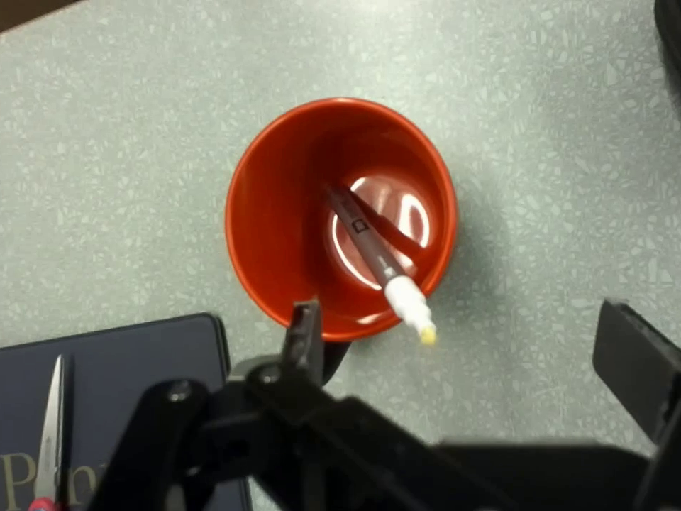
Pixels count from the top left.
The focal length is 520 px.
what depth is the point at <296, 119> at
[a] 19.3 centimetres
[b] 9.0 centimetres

a

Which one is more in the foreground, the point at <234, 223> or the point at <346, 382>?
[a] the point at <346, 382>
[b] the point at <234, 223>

b

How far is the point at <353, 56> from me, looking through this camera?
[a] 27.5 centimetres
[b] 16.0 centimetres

a

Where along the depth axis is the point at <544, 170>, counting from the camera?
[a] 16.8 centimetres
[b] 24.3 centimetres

b

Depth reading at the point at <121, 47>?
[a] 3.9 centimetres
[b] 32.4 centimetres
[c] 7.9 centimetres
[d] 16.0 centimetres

b

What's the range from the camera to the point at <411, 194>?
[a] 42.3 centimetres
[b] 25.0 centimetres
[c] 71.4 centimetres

b

